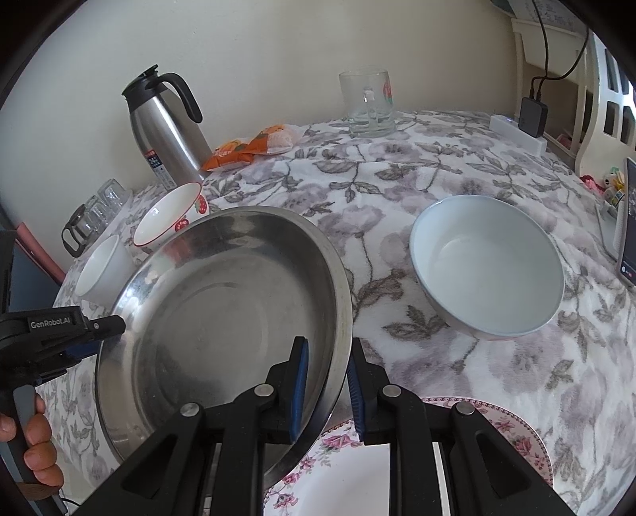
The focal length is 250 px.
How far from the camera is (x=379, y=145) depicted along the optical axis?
1.026ft

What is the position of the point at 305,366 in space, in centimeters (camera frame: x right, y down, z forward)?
(-0.7, 3.9, 10.4)

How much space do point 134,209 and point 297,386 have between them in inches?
25.56

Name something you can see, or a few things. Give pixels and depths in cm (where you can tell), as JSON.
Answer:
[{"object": "strawberry bowl", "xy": [171, 214], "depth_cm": 29.7}, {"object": "glass mug", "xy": [367, 103]}, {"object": "pale round bowl", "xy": [488, 266], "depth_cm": 15.4}, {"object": "large steel plate", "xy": [223, 317], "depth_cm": 17.9}, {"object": "phone", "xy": [628, 222]}, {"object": "pink floral plate", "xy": [522, 442]}]

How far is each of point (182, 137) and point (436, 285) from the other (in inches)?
18.44

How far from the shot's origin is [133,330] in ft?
0.603

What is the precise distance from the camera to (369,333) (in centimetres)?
17.2

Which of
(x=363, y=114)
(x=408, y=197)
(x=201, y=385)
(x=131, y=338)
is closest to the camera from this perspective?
(x=201, y=385)

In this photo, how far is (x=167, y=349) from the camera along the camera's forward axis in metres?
0.178

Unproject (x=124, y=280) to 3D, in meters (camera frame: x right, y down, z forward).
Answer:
(-0.286, 0.001, 0.267)

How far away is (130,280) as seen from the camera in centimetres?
19.2

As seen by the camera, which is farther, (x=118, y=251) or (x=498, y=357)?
(x=118, y=251)

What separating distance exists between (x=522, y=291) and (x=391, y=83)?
19.47 inches

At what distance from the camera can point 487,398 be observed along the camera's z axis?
0.122 m

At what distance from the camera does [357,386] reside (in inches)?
3.35

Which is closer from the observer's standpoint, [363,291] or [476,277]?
[476,277]

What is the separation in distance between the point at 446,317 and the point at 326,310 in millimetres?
69

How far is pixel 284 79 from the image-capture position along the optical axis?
1.257 feet
